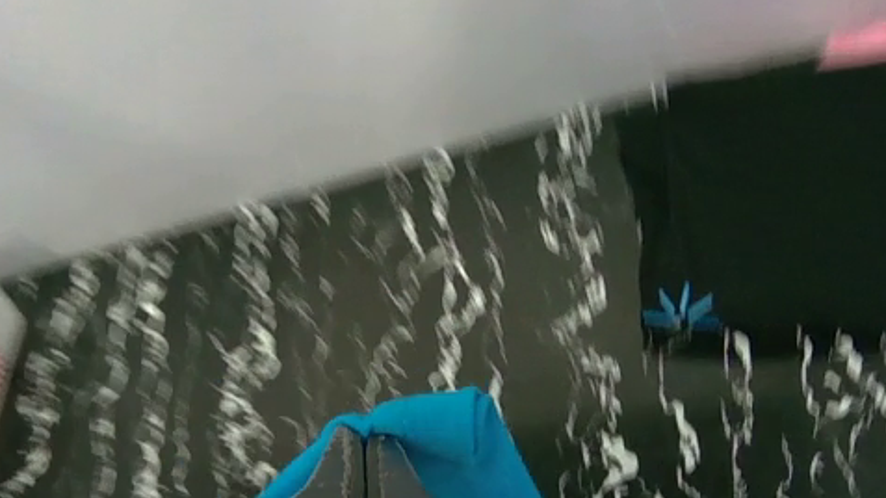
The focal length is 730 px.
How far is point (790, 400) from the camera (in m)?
0.54
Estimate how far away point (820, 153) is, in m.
0.55
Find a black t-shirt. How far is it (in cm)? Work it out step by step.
Position in the image: (784, 229)
Edge pixels: (787, 67), (791, 347)
Size in pixels = √((791 - 787)² + (347 - 67)²) = 280 px
True size ≈ 22.5 cm
Distance from the camera = focal length × true size / size in pixels = 730 × 22.5 / 280 = 58.7 cm
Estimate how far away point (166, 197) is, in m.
0.81
